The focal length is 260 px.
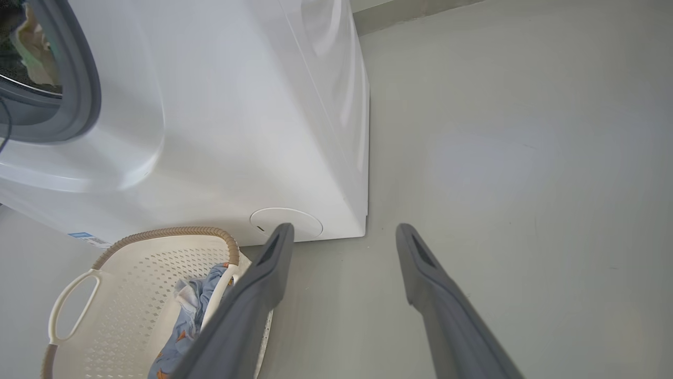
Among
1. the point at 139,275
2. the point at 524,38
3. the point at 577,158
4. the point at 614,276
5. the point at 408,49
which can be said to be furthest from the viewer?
the point at 408,49

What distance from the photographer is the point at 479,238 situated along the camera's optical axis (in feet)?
1.174

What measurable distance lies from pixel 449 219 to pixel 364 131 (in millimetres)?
214

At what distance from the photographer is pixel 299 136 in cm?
23.3

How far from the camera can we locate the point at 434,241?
0.376 metres

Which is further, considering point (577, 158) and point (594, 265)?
point (577, 158)

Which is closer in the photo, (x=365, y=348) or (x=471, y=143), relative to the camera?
(x=365, y=348)

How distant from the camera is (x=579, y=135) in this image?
15.34 inches

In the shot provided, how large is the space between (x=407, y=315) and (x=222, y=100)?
1.065ft

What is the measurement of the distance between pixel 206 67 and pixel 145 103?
0.095 meters

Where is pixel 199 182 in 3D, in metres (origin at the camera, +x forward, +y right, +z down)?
(0.304, -0.162, -0.005)

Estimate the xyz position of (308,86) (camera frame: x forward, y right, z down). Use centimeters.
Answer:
(23.3, -2.5, -9.1)

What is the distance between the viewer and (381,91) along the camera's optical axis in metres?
0.614

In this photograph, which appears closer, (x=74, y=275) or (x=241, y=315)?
(x=241, y=315)

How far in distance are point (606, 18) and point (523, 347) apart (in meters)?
0.686

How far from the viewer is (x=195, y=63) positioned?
0.183 m

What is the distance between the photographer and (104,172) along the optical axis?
332 millimetres

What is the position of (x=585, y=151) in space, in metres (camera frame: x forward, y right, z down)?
(0.373, 0.372, -0.053)

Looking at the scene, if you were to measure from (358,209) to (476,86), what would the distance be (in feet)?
1.249

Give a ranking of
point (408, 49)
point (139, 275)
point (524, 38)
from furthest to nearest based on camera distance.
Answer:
point (408, 49) → point (524, 38) → point (139, 275)

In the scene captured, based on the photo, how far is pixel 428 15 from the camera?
73.9cm

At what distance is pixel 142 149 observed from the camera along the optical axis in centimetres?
28.5

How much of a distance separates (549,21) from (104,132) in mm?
852
